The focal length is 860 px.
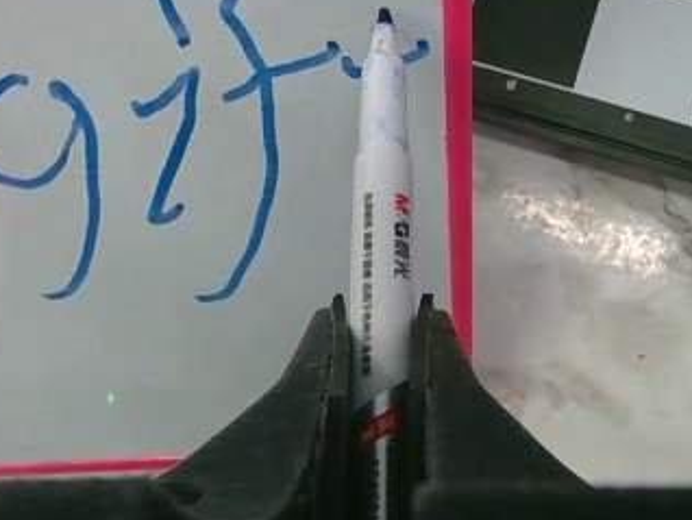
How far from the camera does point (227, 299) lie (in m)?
0.218

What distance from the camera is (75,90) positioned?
0.596 ft

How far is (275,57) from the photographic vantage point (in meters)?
0.173

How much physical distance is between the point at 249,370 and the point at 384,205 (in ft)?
0.358

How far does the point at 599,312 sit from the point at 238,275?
0.380 ft

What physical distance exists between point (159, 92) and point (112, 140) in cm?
1.7

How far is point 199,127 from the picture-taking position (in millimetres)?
186

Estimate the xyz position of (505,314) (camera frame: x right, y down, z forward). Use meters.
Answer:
(0.050, 0.017, 0.265)

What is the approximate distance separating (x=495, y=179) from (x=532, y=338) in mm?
51

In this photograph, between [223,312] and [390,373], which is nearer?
[390,373]

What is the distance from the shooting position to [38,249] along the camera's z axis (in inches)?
8.28

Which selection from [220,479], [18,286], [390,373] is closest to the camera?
[220,479]

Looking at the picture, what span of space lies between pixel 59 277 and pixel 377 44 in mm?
106

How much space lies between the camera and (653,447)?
10.13 inches

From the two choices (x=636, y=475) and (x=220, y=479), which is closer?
(x=220, y=479)

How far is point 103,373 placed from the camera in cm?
23.7

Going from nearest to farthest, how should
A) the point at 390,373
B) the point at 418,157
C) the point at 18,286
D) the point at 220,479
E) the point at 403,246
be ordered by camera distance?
1. the point at 220,479
2. the point at 390,373
3. the point at 403,246
4. the point at 418,157
5. the point at 18,286

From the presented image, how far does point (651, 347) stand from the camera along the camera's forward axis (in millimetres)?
257

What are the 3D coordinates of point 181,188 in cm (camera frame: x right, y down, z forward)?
(-3.7, -1.6, 19.7)

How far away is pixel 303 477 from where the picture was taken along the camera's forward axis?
0.256 feet

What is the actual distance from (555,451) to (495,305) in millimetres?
49

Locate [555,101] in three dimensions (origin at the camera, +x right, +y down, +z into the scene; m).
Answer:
(0.061, -0.046, 0.243)

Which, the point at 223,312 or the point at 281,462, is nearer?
the point at 281,462
